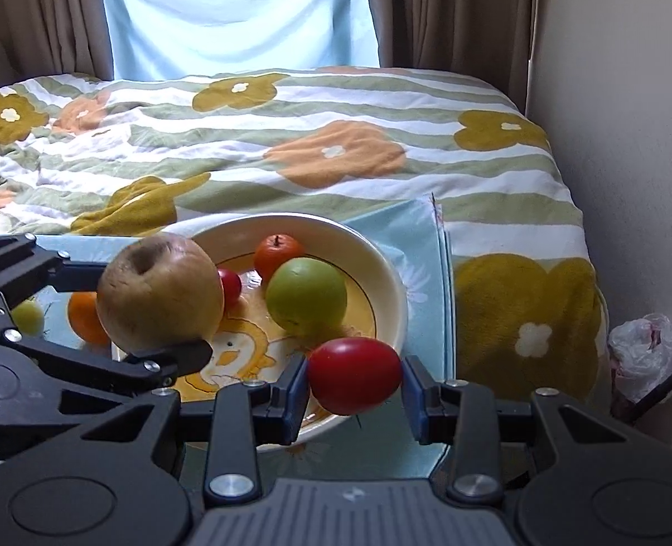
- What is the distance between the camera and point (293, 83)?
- approx. 106.1 centimetres
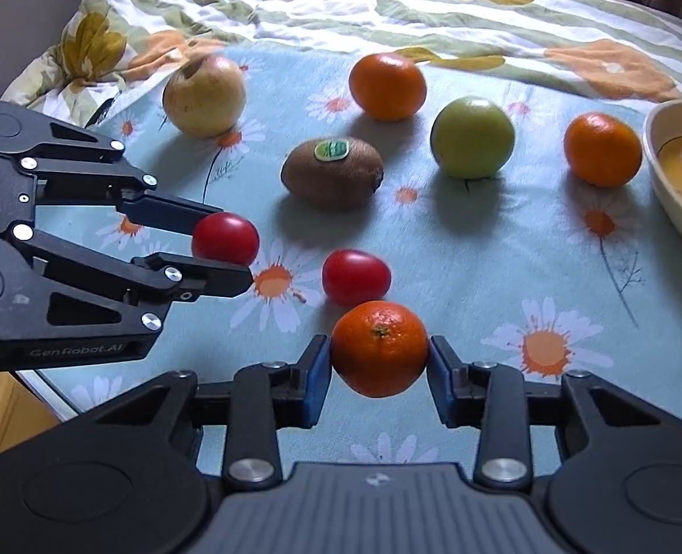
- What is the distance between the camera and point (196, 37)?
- approx. 94.7 centimetres
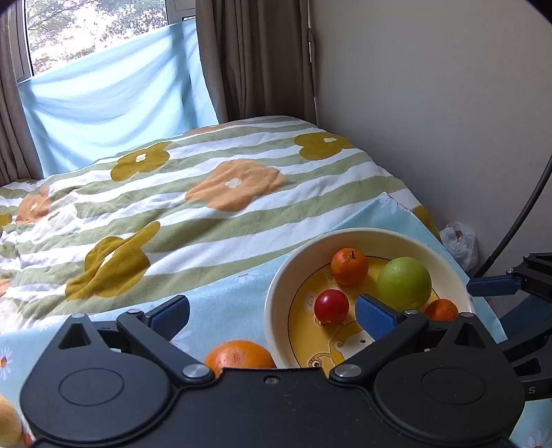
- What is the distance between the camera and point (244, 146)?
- approx. 91.9 centimetres
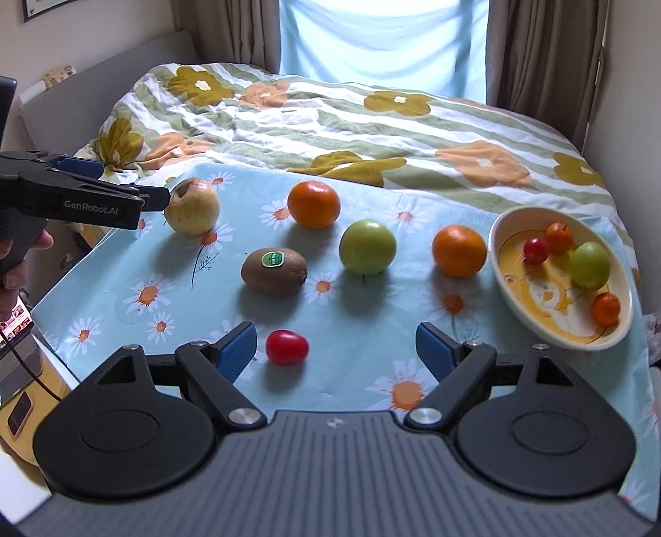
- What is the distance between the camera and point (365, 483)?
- approx. 4.0 centimetres
